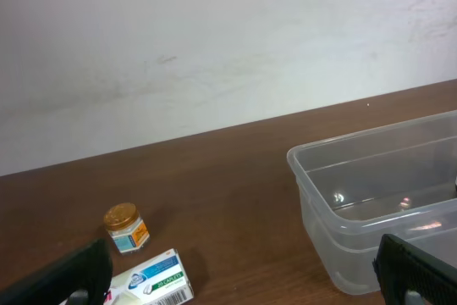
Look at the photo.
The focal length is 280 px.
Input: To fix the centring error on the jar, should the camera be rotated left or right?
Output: left
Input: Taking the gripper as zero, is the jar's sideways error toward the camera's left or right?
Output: left
